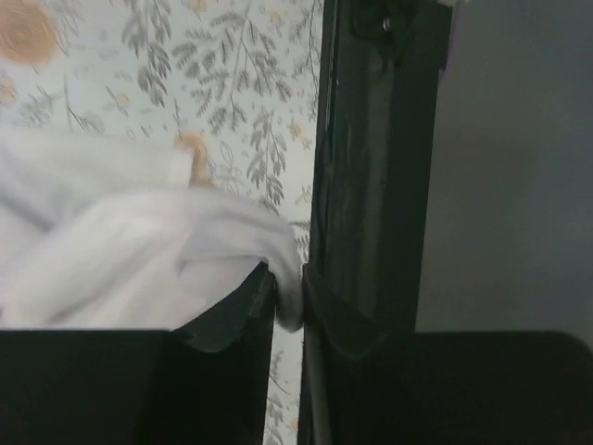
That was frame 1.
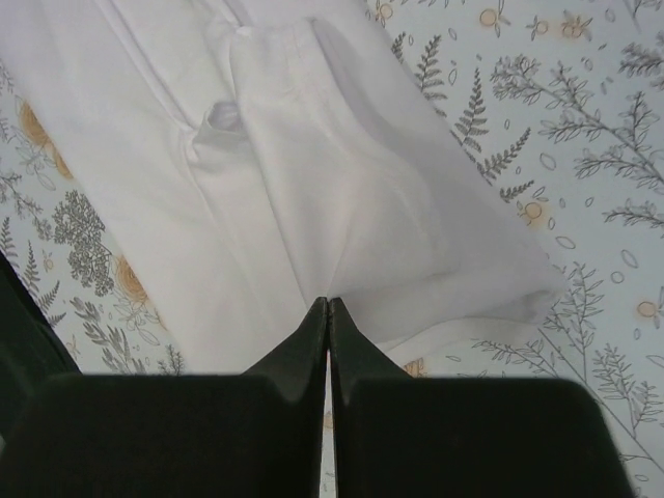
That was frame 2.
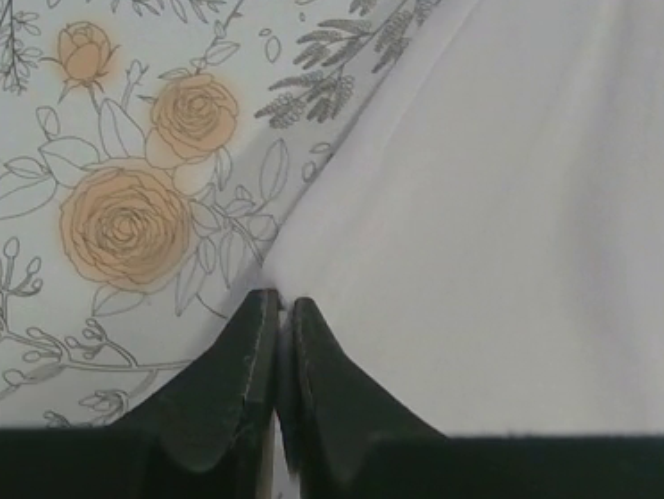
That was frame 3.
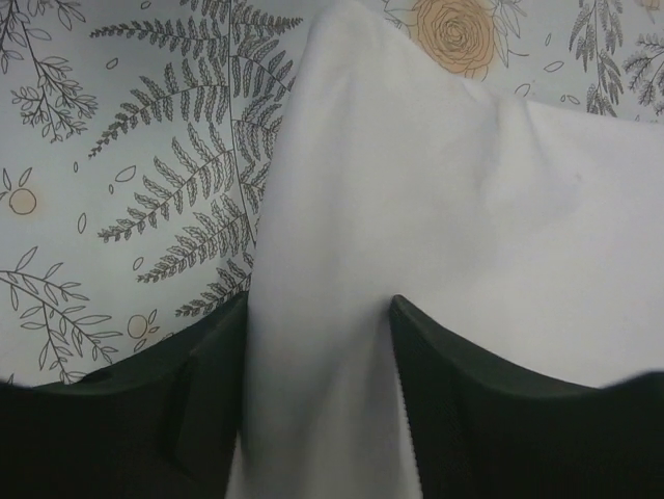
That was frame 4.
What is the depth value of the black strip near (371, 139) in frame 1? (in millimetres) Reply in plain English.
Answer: Looks like 364 mm.
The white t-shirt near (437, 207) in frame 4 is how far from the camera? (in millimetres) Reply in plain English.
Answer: Estimated at 152 mm.
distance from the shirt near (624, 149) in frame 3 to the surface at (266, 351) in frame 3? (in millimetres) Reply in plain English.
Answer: Estimated: 184 mm.
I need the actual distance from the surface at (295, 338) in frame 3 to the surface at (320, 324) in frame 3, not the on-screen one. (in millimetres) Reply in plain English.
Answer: Just about 6 mm.
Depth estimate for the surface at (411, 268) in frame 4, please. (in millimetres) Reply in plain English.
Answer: Maybe 149 mm.
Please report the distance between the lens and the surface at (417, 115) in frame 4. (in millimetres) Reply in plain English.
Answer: Looks like 150 mm.
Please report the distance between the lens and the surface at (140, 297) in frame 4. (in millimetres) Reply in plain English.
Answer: 143 mm from the camera.
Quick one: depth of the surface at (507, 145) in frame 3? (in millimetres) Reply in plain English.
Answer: 240 mm or so.
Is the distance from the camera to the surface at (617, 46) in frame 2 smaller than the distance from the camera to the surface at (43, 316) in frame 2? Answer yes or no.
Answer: yes
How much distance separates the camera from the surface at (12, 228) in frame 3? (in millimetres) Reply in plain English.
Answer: Looks like 201 mm.
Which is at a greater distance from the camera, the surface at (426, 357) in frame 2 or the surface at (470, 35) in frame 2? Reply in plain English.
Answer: The surface at (426, 357) in frame 2 sits farther back.
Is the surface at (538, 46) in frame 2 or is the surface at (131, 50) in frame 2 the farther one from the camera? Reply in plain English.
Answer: The surface at (131, 50) in frame 2 is further.
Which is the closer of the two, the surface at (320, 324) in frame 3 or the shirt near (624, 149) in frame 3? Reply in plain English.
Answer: That's the surface at (320, 324) in frame 3.
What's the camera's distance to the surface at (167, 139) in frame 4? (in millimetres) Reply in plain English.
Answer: Around 148 mm.
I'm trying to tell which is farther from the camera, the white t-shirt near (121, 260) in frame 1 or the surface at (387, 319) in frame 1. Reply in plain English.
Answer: The surface at (387, 319) in frame 1 lies farther out.
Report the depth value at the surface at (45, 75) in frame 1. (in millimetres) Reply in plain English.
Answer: The camera is 266 mm from the surface at (45, 75) in frame 1.
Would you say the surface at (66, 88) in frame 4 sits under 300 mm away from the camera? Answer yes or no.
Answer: yes
